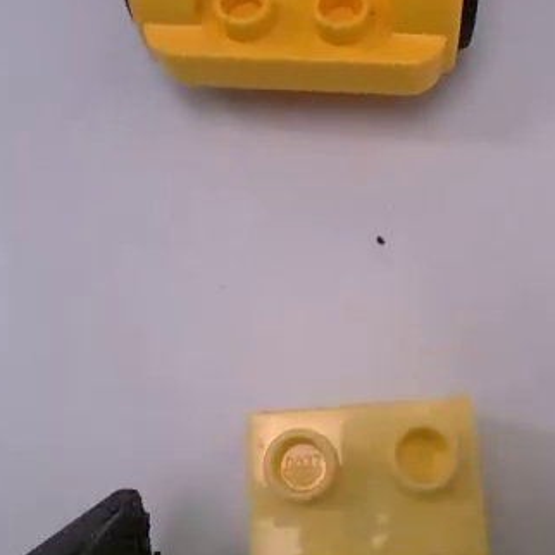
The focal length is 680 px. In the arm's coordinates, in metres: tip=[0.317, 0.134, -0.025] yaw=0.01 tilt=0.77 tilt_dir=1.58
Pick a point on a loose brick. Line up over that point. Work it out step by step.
Loose brick: at (369, 535)
Going straight down, the gripper lands at: (374, 524)
Gap right in the image ~ 0.000 m
Gap up in the image ~ -0.001 m
Image right, in the arm's axes = (cos(yaw), sin(yaw)) = (cos(0.01), sin(0.01)) = (1.000, 0.010)
Image up, in the arm's axes = (-sin(yaw), cos(yaw)) = (-0.010, 1.000)
Move = gap right * image right + gap up * image up = 0.000 * (1.000, 0.010) + (-0.001) * (-0.010, 1.000) = (0.000, -0.001) m
Target = tip + move = (0.317, 0.134) + (0.000, -0.001) = (0.317, 0.133) m
Length of the move = sqrt(0.000**2 + (-0.001)**2) = 0.001 m
Already lined up (within 0.02 m)? 0.001 < 0.02, so yes
